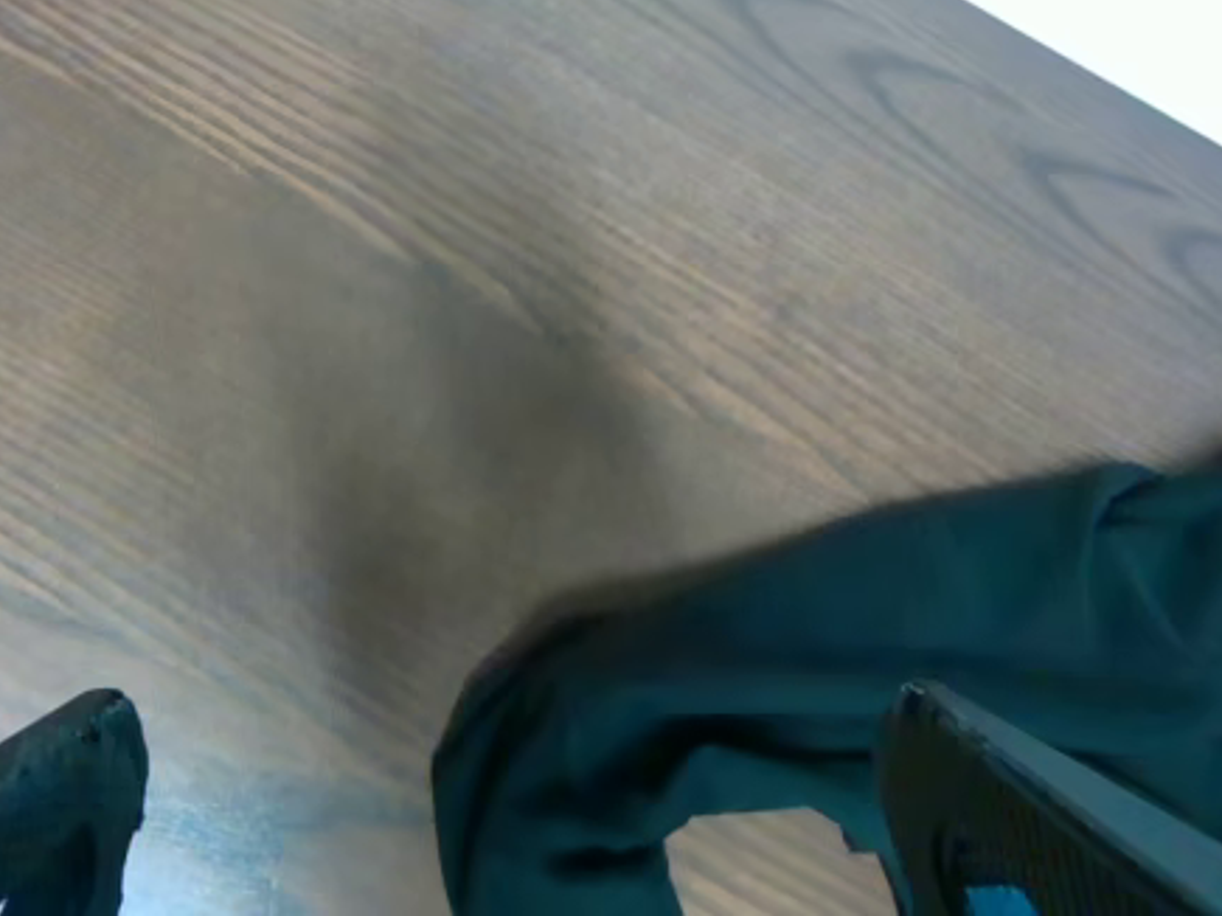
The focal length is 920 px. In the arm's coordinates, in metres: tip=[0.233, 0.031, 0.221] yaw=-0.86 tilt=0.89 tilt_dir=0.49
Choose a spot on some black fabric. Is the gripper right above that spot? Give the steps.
Black fabric: pixel (1155, 611)
Going straight down, the gripper lands at: (322, 779)
Gap right in the image ~ 0.336 m
Gap up in the image ~ 0.070 m
Image right, in the arm's axes = (cos(yaw), sin(yaw)) = (cos(-0.86), sin(-0.86)) = (0.652, -0.758)
Image up, in the arm's axes = (-sin(yaw), cos(yaw)) = (0.758, 0.652)
Move = gap right * image right + gap up * image up = 0.336 * (0.652, -0.758) + 0.070 * (0.758, 0.652) = (0.272, -0.209) m
Target = tip + move = (0.233, 0.031) + (0.272, -0.209) = (0.505, -0.178) m
Distance to move = sqrt(0.272**2 + (-0.209)**2) = 0.343 m
Lined up (within 0.02 m)? 0.343 >= 0.02, so no
